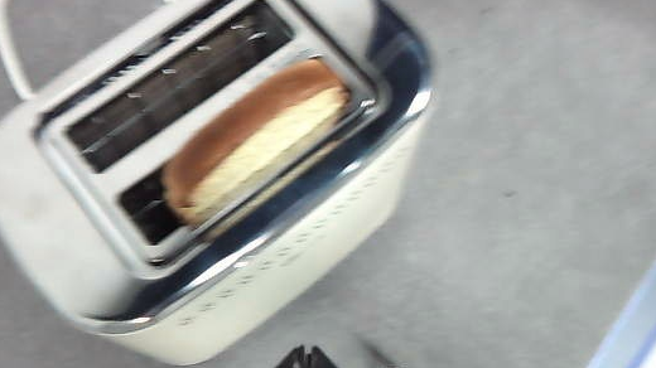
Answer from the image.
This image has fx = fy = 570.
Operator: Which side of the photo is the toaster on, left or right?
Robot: left
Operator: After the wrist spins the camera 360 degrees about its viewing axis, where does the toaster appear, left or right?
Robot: left
